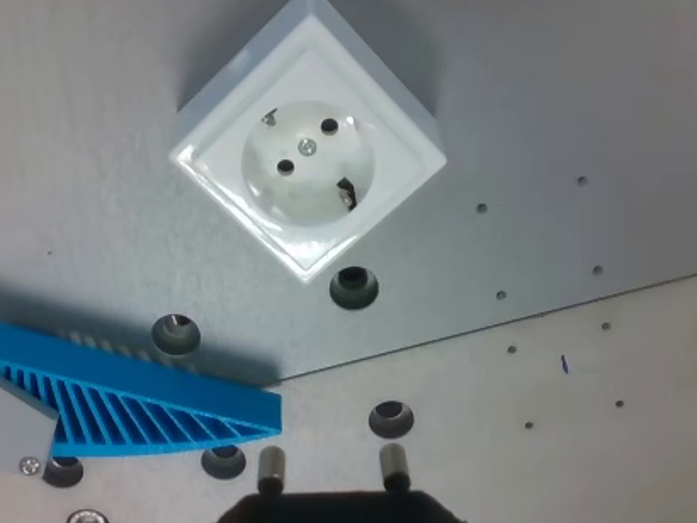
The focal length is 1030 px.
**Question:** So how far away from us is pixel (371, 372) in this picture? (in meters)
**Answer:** 0.393 m

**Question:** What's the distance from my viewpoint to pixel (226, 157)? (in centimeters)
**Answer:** 30.0 cm

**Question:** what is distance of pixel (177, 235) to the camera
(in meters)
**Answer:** 0.365 m

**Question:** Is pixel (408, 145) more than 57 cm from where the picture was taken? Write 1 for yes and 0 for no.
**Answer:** 0

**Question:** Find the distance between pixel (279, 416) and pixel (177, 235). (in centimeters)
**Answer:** 7.6 cm

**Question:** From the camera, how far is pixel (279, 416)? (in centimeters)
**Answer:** 37.4 cm

